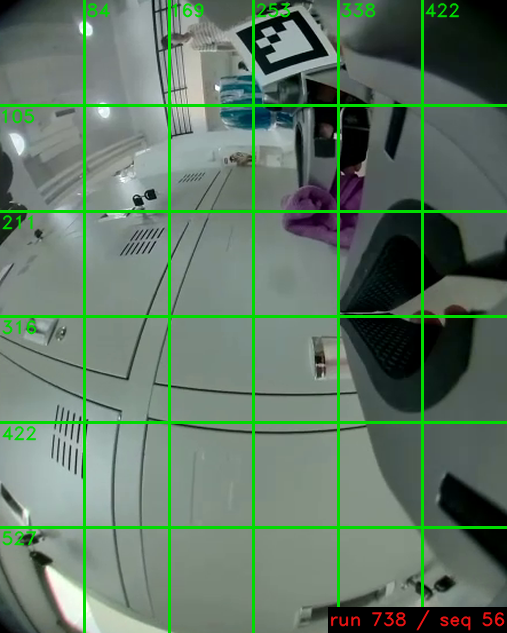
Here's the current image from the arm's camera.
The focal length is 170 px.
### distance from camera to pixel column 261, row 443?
11.6 centimetres

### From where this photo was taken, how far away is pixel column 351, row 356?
9.0 centimetres

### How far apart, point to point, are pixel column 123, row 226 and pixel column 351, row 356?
40.5 centimetres

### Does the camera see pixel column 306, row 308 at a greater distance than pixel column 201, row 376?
yes

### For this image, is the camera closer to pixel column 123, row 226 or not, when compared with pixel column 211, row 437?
no

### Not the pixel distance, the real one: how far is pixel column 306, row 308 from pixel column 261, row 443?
13.2 centimetres

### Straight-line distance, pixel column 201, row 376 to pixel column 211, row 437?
5.1 centimetres

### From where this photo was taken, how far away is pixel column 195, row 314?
17.1 centimetres

